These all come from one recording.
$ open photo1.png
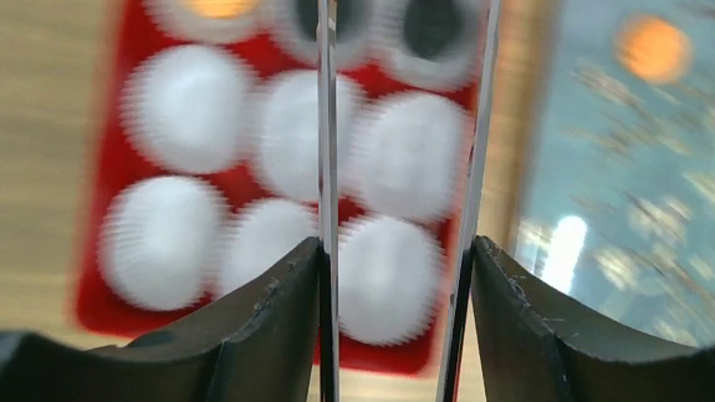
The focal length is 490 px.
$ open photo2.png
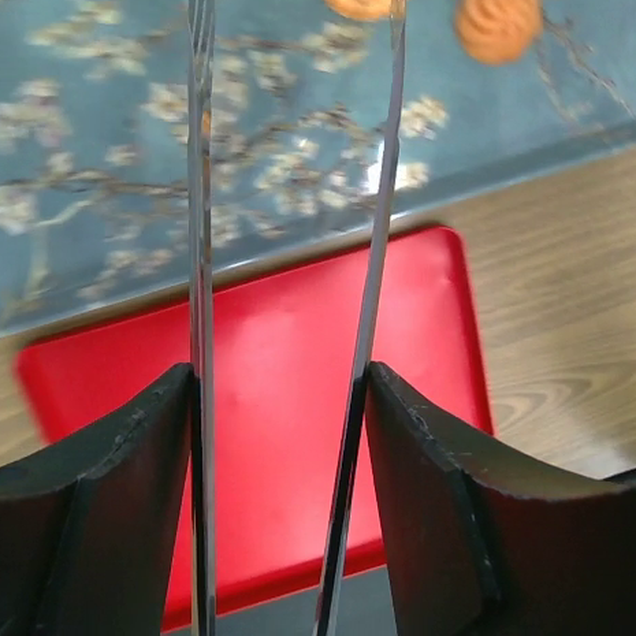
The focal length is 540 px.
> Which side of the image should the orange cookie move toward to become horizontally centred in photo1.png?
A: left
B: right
A
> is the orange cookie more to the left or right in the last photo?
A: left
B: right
B
